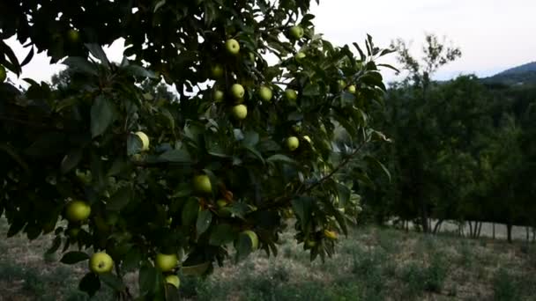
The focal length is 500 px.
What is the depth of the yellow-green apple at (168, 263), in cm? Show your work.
Opposite edges: (154, 261), (178, 261)
Actual size ≈ 6.7 cm
Size in pixels = 178 - 154 = 24 px
Distance from the camera = focal length · actual size / size in pixels = 500 · 6.7 / 24 = 139.6 cm
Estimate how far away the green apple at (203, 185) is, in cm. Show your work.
Opposite edges: (202, 174), (202, 193)
Actual size ≈ 5.1 cm
Size in pixels = 193 - 174 = 19 px
Distance from the camera = focal length · actual size / size in pixels = 500 · 5.1 / 19 = 134.2 cm
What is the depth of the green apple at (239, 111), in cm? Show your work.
Opposite edges: (240, 103), (240, 119)
Actual size ≈ 6.2 cm
Size in pixels = 119 - 103 = 16 px
Distance from the camera = focal length · actual size / size in pixels = 500 · 6.2 / 16 = 193.8 cm
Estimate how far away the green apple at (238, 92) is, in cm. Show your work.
Opposite edges: (237, 83), (237, 99)
Actual size ≈ 6.3 cm
Size in pixels = 99 - 83 = 16 px
Distance from the camera = focal length · actual size / size in pixels = 500 · 6.3 / 16 = 196.9 cm
